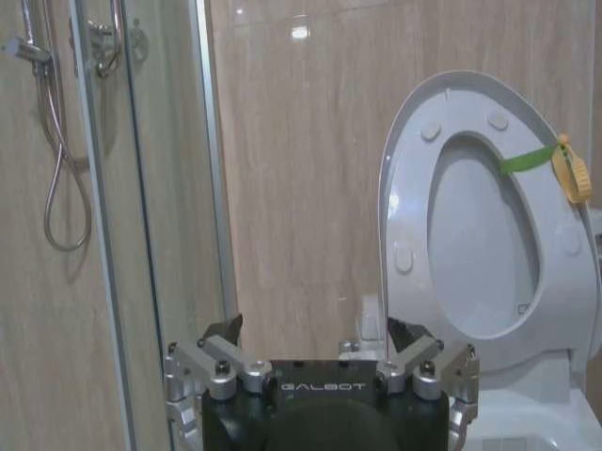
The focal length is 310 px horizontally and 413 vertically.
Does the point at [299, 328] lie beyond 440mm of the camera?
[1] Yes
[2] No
1

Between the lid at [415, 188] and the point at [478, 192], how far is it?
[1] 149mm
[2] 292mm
1

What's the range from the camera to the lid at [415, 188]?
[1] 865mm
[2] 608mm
2

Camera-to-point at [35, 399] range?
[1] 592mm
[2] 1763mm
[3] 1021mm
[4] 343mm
3

